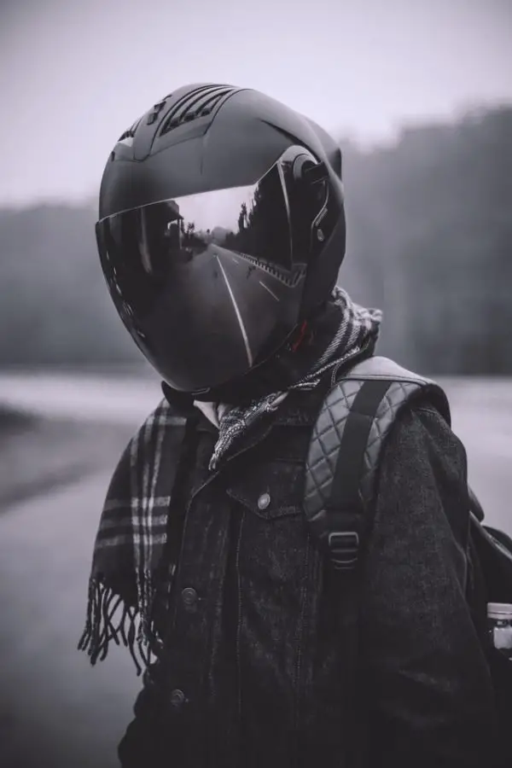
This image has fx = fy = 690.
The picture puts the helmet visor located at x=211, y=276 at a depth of 58.4 centimeters.
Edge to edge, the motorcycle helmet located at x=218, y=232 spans 27.0 centimeters.
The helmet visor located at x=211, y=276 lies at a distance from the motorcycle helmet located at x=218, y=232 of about 3.7 centimeters.
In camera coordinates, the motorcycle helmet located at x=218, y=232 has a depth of 58.0 centimeters.
